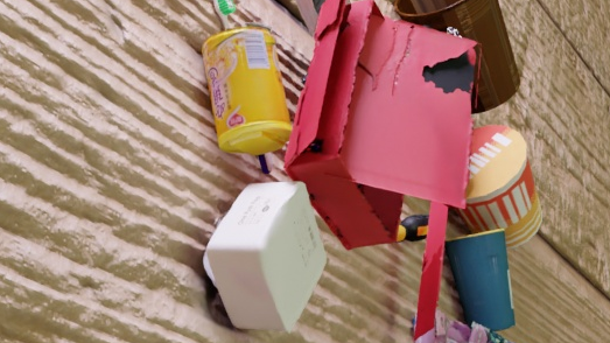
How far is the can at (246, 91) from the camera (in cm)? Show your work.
Endpoints: (231, 28), (258, 155)
Actual span ≈ 11.7 cm
Span in pixels = sqrt((258 - 231)^2 + (155 - 28)^2) = 130 px
Focal length ≈ 1070 px
Depth = focal length * actual span / span in pixels = 1070 * 11.7 / 130 = 96.3 cm
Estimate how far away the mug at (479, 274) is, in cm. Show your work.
Endpoints: (478, 233), (494, 331)
Actual span ≈ 12.2 cm
Span in pixels = sqrt((494 - 478)^2 + (331 - 233)^2) = 99 px
Depth = focal length * actual span / span in pixels = 1070 * 12.2 / 99 = 131.9 cm
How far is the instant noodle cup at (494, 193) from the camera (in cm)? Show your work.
Endpoints: (508, 126), (508, 246)
Actual span ≈ 15.4 cm
Span in pixels = 246 - 126 = 120 px
Depth = focal length * actual span / span in pixels = 1070 * 15.4 / 120 = 137.3 cm
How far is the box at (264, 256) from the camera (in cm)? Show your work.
Endpoints: (269, 181), (268, 331)
Actual span ≈ 12.9 cm
Span in pixels = sqrt((269 - 268)^2 + (331 - 181)^2) = 150 px
Depth = focal length * actual span / span in pixels = 1070 * 12.9 / 150 = 92.0 cm
